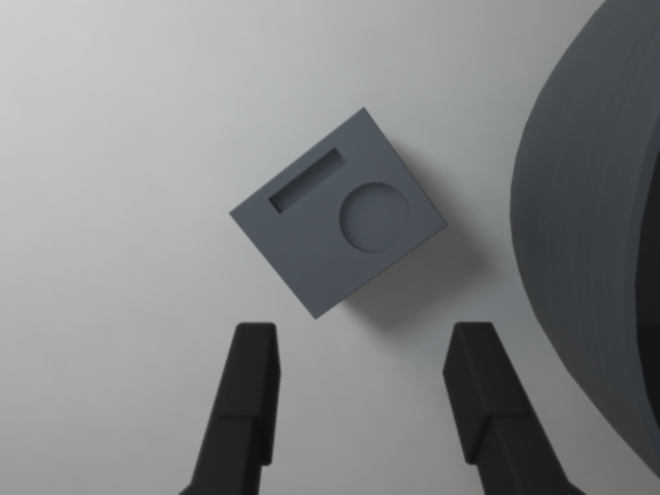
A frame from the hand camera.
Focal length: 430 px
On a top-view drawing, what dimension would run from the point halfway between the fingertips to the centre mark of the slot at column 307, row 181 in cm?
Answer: 4.6cm
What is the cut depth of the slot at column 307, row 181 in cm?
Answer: 0.6cm
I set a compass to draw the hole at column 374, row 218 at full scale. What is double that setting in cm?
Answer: 3.2cm
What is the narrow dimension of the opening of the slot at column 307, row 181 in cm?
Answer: 0.8cm
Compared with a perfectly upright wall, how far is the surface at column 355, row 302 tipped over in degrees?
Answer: 90 degrees
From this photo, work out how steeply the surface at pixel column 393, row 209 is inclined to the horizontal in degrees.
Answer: 0 degrees
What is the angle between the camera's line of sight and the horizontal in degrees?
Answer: 77 degrees
